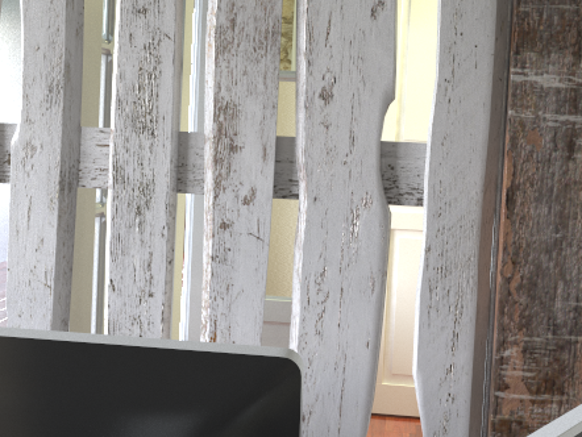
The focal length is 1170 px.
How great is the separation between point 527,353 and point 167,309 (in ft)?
2.22

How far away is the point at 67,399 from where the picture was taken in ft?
3.52

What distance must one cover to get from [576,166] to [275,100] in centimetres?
56

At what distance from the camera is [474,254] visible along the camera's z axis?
2.17 metres

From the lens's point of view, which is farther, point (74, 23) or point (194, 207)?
point (194, 207)

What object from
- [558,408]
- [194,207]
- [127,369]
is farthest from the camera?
[194,207]

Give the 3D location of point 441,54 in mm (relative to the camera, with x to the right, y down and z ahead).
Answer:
(277, -302, 2150)

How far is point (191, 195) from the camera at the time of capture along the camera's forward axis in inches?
177

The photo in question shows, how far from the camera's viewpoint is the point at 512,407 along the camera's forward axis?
7.04ft

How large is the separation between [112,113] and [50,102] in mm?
123

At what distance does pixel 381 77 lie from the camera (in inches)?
85.3

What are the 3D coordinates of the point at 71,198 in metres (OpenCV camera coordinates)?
(-0.43, -0.04, 2.26)

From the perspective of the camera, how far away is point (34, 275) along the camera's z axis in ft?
7.42

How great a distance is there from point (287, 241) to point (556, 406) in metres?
2.50

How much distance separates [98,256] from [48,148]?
2.97ft

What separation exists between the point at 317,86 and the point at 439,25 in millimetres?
248

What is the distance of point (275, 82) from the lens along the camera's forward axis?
7.16 ft

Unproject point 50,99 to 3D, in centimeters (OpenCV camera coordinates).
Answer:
(-46, -23, 223)

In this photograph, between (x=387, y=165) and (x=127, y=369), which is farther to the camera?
(x=387, y=165)

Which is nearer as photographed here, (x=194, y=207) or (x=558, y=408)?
(x=558, y=408)

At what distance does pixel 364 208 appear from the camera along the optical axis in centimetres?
219

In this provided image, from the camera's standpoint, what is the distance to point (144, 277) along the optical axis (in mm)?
2241

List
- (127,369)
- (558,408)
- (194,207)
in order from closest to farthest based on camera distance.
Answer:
(127,369), (558,408), (194,207)
